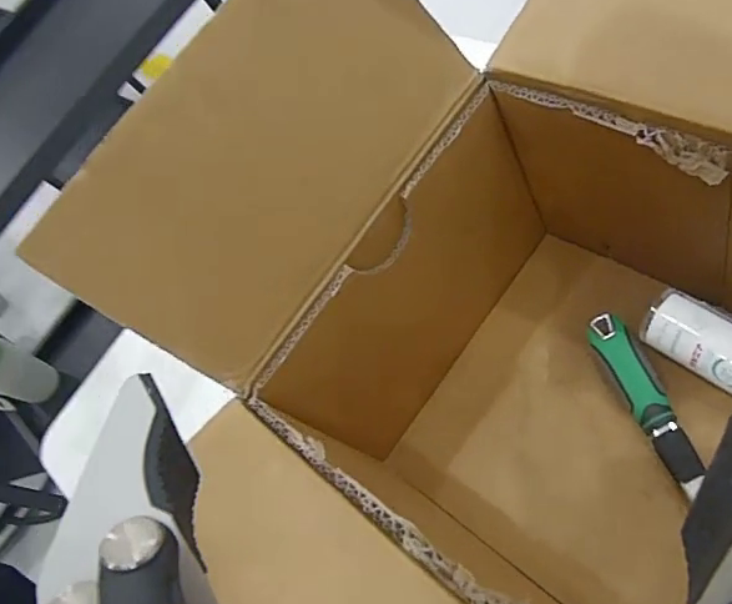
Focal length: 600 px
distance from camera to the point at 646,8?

~0.293 meters

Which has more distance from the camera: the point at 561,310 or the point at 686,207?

the point at 561,310

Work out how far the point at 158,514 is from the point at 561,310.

~0.372 meters

